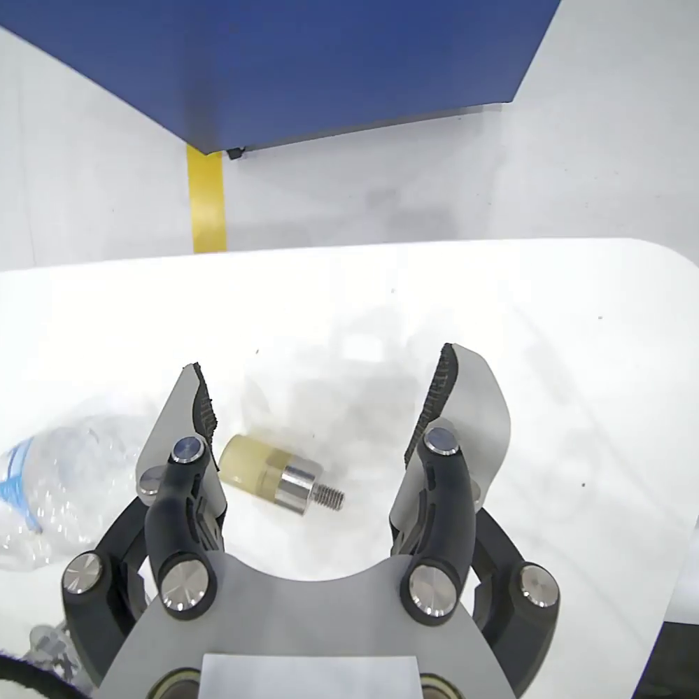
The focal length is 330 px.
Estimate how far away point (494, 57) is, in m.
0.43
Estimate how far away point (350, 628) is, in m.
0.05
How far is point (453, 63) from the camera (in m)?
0.44
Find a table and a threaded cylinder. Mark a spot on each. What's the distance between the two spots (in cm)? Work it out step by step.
Table: at (522, 315), depth ≈ 12.4 cm
Threaded cylinder: at (275, 476), depth ≈ 14.9 cm
Gap across the image ≈ 12.1 cm
Depth gap = 14.9 − 12.4 = 2.5 cm
Total distance = √(gap across the image² + depth gap²) = √(12.1² + 2.5²) = 12.4 cm
